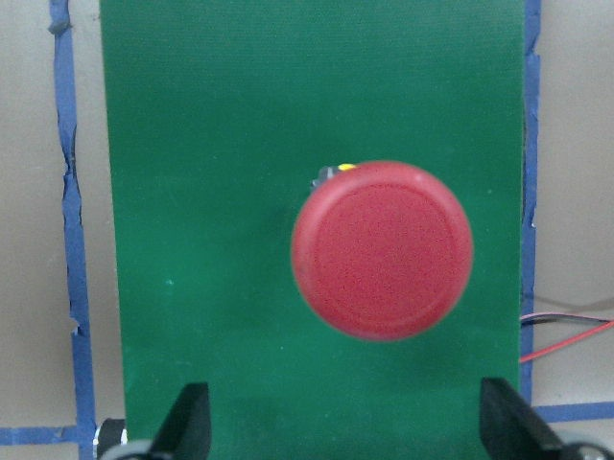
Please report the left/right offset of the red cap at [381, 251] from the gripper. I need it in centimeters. 1.2 to the right
